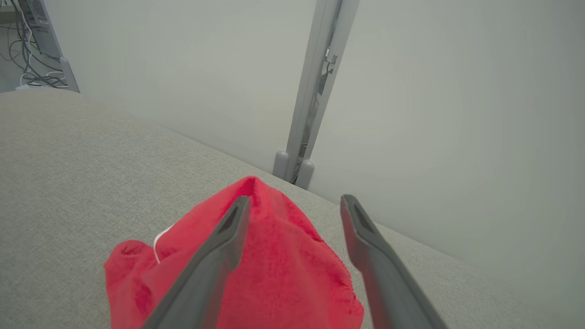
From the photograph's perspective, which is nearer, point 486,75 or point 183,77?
point 486,75

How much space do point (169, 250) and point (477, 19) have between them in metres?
0.505

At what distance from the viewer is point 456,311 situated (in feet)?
0.794

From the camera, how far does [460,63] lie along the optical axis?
1.223 feet

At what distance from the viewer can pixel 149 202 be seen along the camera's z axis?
0.255 metres

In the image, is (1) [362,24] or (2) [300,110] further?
(2) [300,110]

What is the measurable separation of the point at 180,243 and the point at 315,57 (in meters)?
0.463

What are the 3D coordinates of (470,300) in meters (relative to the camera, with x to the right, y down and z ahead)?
(0.212, 0.141, 0.259)

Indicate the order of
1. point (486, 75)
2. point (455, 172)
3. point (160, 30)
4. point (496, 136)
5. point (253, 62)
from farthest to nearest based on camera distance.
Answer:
point (160, 30) > point (253, 62) > point (455, 172) > point (496, 136) > point (486, 75)

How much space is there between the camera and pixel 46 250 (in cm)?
19.2

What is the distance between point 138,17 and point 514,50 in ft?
2.737

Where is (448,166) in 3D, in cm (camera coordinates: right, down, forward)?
(32.8, -3.3, 46.9)

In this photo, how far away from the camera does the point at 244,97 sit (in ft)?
1.924

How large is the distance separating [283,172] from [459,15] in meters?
0.494

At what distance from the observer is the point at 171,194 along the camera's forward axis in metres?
0.273

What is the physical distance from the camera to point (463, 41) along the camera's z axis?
1.167ft

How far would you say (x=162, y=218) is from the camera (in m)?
0.243
